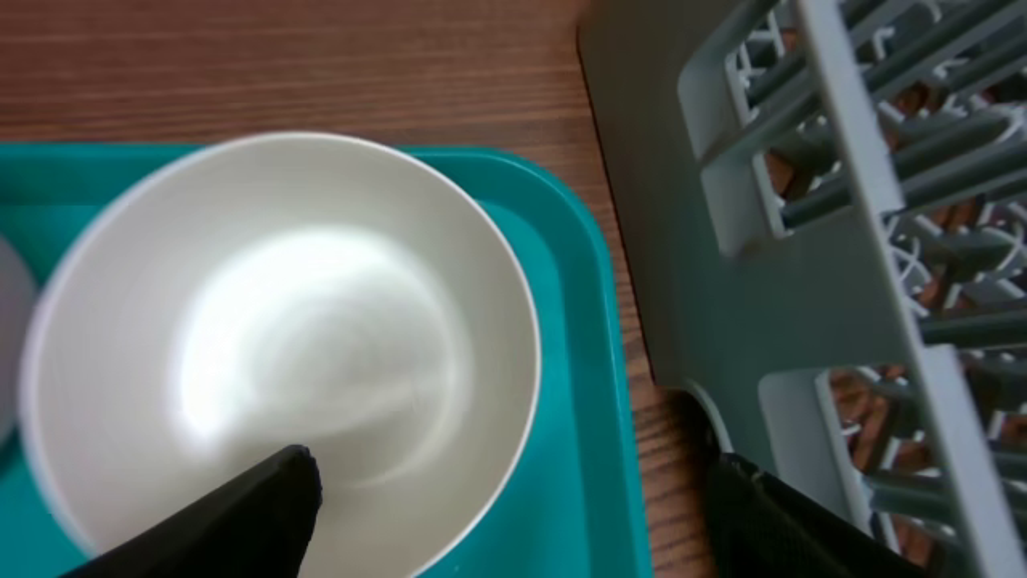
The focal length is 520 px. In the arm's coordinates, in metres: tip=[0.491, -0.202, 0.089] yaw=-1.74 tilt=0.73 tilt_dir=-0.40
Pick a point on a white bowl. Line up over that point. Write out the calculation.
White bowl: at (289, 337)
Where the gripper would land: (478, 460)
Offset right in the picture ≈ -0.054 m
Offset up in the picture ≈ 0.033 m
Picture right, in the arm's axes = (cos(yaw), sin(yaw)) = (cos(-1.74), sin(-1.74)) = (-0.168, -0.986)
Picture up, in the arm's axes = (-sin(yaw), cos(yaw)) = (0.986, -0.168)
Move = offset right × picture right + offset up × picture up = -0.054 × (-0.168, -0.986) + 0.033 × (0.986, -0.168) = (0.042, 0.048) m
New position = tip + move = (0.491, -0.202) + (0.042, 0.048) = (0.533, -0.154) m
Distance to move = √(0.042² + 0.048²) = 0.064 m
Already lined up (within 0.02 m)? 0.064 ≥ 0.02, so no
